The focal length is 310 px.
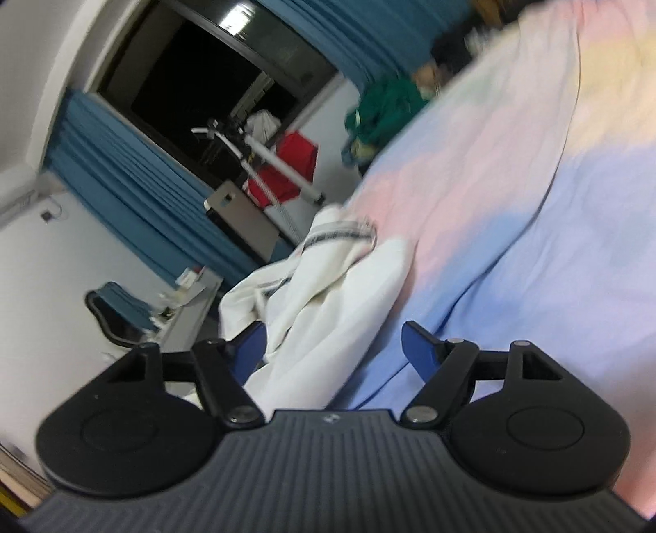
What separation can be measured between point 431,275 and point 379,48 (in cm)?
162.7

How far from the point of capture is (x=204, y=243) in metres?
2.052

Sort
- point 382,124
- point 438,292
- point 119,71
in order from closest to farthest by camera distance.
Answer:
point 438,292, point 382,124, point 119,71

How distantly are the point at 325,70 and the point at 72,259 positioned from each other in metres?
2.143

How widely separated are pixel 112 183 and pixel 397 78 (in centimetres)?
204.8

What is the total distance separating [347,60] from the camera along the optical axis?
4.712 feet

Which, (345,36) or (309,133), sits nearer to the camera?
(345,36)

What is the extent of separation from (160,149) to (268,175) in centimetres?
102.1

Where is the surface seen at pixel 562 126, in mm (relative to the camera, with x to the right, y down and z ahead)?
(263, -151, 258)

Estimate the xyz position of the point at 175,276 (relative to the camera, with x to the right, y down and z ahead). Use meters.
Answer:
(-1.252, 0.156, 2.176)

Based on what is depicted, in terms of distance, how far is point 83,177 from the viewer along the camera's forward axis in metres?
1.742

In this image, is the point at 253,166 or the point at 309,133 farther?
the point at 309,133

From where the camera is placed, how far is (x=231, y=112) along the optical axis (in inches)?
76.23

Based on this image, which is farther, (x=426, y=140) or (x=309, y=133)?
(x=309, y=133)

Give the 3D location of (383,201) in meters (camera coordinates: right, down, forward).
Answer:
(0.086, -0.099, 0.534)

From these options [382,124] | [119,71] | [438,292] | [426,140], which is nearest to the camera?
[438,292]

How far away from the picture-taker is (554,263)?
197 millimetres

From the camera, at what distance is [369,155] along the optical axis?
56.88 inches

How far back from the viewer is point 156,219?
6.392 feet

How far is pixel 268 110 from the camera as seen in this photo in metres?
2.169

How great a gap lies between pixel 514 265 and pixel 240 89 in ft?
6.989

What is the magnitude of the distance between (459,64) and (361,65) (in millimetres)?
612

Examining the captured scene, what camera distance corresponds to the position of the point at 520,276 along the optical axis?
0.710 feet
